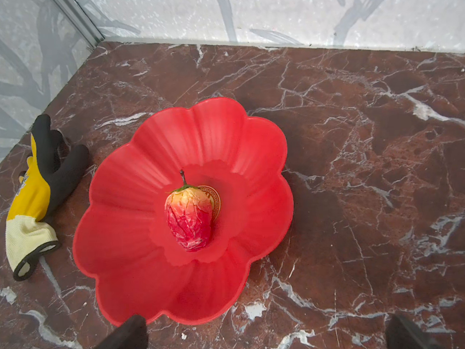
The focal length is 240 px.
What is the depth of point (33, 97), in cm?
54.3
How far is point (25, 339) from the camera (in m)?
0.29
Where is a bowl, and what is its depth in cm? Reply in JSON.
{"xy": [228, 149], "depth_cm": 32.7}
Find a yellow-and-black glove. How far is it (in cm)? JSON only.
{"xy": [50, 179], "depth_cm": 35.3}
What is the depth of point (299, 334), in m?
0.23
